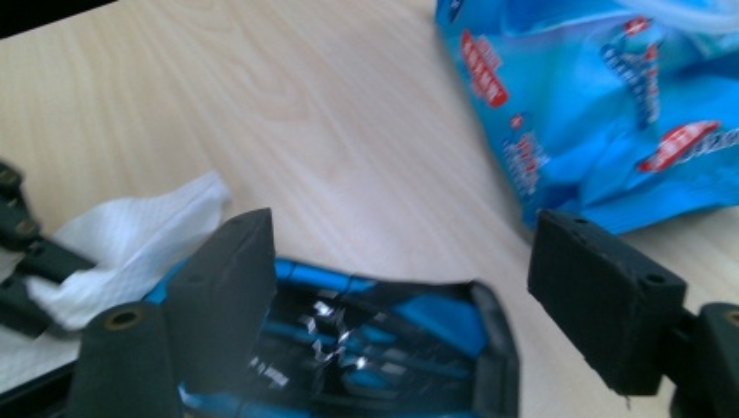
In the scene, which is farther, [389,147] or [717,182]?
[389,147]

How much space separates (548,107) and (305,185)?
126 millimetres

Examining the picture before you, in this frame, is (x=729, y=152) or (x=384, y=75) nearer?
(x=729, y=152)

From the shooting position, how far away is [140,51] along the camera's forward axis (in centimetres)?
29.3

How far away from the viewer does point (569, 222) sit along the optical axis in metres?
0.087

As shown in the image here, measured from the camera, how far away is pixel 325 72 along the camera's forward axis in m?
0.264

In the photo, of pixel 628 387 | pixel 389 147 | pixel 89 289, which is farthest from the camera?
pixel 389 147

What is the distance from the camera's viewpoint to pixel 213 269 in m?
0.070

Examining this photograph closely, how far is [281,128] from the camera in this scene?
0.236 meters

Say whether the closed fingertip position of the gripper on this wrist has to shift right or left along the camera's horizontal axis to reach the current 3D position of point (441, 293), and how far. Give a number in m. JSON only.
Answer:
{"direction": "right", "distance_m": 0.019}

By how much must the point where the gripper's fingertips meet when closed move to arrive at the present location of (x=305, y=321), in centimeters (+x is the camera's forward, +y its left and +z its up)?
(2.1, 3.1, -3.3)

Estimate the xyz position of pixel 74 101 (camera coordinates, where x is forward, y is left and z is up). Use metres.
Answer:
(0.263, 0.206, 0.075)

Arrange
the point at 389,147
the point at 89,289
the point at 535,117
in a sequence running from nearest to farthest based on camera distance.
the point at 89,289 → the point at 535,117 → the point at 389,147

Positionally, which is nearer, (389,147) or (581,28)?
(581,28)

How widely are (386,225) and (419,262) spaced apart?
0.084 ft

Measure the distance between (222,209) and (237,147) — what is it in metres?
0.046

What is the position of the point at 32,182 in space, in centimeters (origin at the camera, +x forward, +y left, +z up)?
(22.4, 20.0, 1.6)

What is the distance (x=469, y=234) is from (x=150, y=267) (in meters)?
0.147

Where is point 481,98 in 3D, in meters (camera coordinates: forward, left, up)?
(0.210, -0.063, 0.061)

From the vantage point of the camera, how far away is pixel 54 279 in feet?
0.487

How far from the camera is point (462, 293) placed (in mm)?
140

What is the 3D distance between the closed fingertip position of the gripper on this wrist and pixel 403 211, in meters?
0.085

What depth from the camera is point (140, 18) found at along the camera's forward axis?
320 millimetres

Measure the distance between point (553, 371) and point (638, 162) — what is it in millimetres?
88

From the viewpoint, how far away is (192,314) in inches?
2.56

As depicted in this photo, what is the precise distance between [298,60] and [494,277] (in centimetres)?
20.3

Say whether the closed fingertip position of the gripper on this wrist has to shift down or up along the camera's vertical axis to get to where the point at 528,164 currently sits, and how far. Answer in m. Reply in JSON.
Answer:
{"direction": "up", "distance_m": 0.026}
